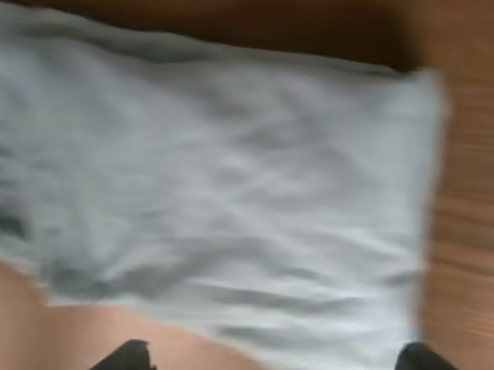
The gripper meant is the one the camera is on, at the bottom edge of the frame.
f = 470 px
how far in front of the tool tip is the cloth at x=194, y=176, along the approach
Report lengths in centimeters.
12.1 cm.
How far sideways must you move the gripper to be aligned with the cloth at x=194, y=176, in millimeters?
35 mm to the left.
